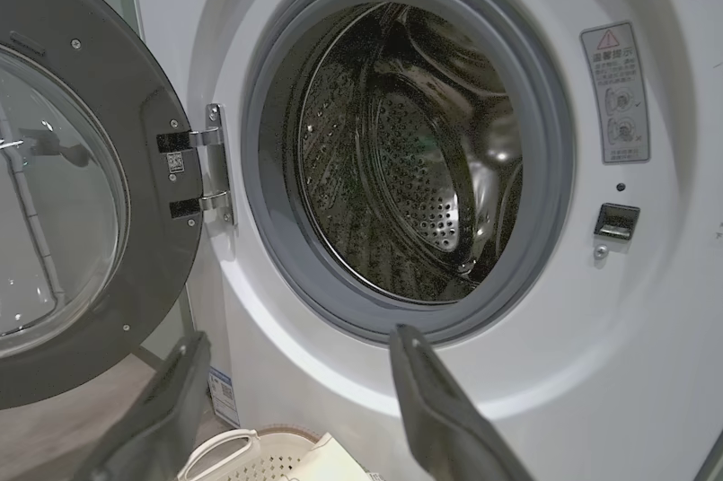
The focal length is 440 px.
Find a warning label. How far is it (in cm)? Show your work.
Pixel: (609, 42)
Edges: (606, 26), (631, 161)
Size in the image = √((631 - 606)² + (161 - 26)²) = 137 px
Real size ≈ 8.1 cm
Depth = focal length · real size / size in the image = 440 · 8.1 / 137 = 26.0 cm
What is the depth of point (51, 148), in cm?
41.7
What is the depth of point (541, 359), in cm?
35.7
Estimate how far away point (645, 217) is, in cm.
27.3
